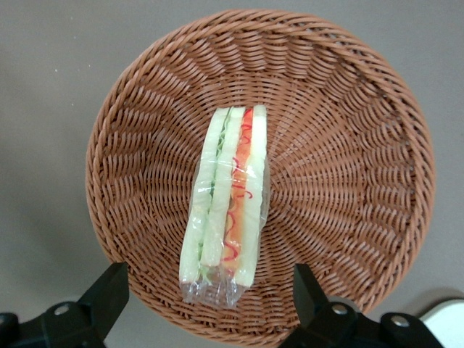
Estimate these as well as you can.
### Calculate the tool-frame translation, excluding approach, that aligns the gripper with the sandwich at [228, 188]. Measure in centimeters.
Go 0.9cm right and 3.8cm up.

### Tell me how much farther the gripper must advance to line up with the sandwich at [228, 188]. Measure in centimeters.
4.2cm.

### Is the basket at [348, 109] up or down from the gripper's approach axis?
Go up.

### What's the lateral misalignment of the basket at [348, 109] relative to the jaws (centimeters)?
About 11.5cm right.

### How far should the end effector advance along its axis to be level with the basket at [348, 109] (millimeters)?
104mm in the pointing direction.

